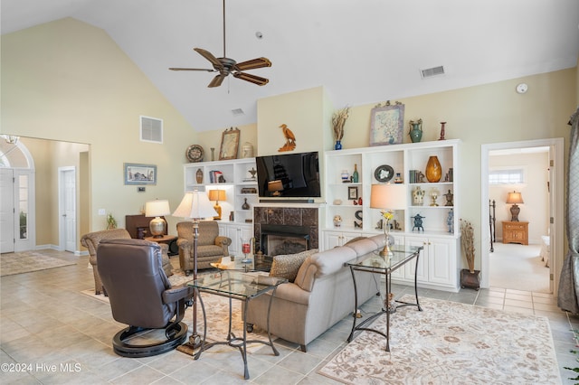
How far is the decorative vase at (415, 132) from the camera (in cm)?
563.5
